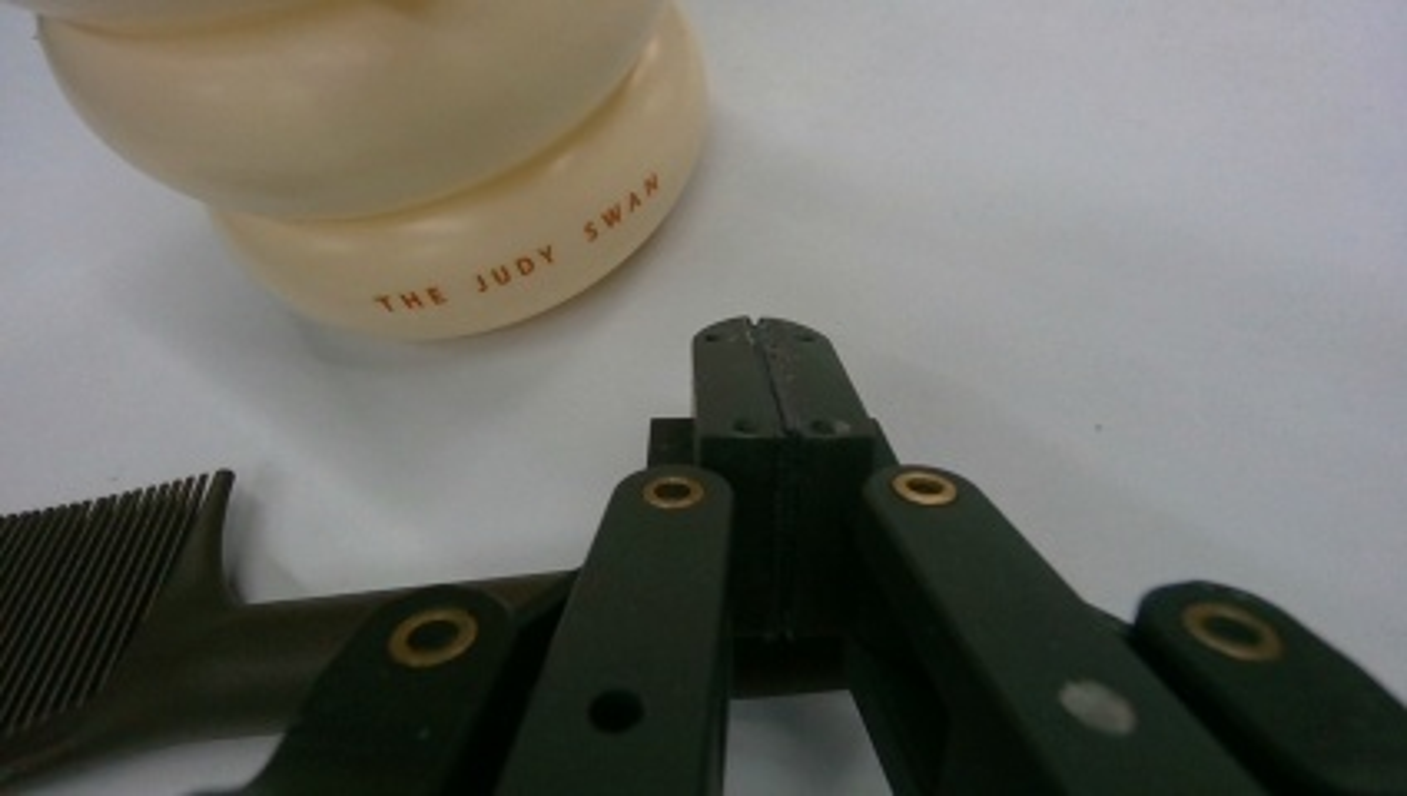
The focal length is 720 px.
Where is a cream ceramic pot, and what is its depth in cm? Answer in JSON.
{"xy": [340, 107], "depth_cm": 9.5}
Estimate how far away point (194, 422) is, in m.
0.143
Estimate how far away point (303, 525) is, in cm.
12.7
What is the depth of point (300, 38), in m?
0.089
